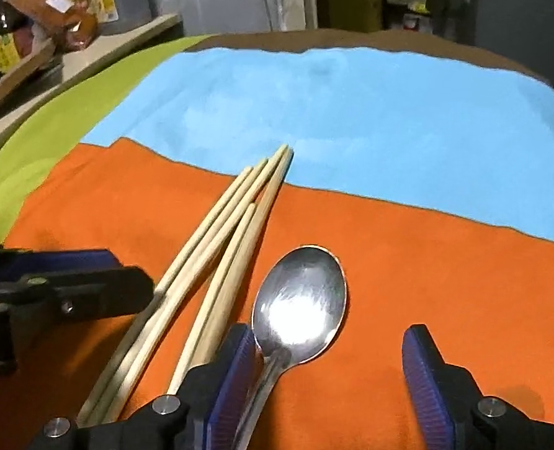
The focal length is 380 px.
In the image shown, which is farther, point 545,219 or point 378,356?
point 545,219

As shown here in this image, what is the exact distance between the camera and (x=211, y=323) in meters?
0.144

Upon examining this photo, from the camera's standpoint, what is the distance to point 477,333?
123 millimetres

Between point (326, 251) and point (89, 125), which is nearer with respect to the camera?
point (326, 251)

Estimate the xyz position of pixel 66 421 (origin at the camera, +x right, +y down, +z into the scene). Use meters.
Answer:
(-0.051, 0.045, 0.071)

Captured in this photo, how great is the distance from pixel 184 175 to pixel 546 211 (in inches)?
7.78

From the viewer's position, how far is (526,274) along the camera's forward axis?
13.3cm

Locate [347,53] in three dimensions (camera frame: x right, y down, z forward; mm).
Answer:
(57, -148, 300)

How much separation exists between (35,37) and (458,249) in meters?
0.844

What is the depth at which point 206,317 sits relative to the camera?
0.478ft

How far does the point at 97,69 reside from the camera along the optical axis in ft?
1.664

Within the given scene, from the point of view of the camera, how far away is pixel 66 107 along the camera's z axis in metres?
0.348

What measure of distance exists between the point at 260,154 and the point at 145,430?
0.564 feet

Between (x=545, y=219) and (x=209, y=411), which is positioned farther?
(x=545, y=219)

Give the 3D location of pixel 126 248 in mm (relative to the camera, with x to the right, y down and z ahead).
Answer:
(-78, 12, 186)

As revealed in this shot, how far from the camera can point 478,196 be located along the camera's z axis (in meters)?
0.166

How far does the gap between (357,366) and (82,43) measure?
28.99 inches

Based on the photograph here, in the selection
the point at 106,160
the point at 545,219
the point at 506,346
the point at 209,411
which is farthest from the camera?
the point at 106,160

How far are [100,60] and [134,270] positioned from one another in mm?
509

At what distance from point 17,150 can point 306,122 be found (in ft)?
0.907

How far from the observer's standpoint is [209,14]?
64.7 cm

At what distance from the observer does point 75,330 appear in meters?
0.155

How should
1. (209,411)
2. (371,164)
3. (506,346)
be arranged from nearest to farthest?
(209,411), (506,346), (371,164)
